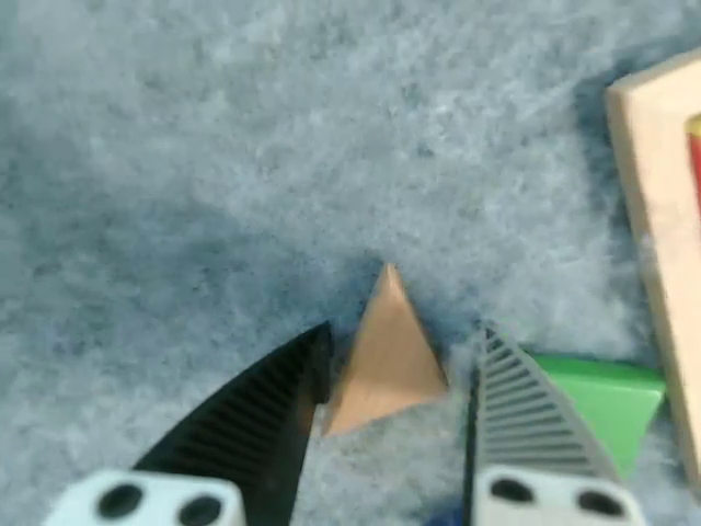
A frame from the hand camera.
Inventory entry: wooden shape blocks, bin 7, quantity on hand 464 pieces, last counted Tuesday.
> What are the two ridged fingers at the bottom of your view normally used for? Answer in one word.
Gripping
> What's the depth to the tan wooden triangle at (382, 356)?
11.2 centimetres.
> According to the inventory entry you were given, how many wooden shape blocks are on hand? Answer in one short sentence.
The entry lists 464 pieces on hand.
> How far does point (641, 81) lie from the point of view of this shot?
It's 8.8 centimetres away.
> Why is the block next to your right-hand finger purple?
The block next to my right-hand finger is green, not purple.
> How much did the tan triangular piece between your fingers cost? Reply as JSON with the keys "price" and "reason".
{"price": null, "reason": "The photo can't show what the piece cost."}
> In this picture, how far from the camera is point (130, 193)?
Depth: 10.6 centimetres.
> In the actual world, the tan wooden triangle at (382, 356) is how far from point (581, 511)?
Estimated: 5.1 centimetres.
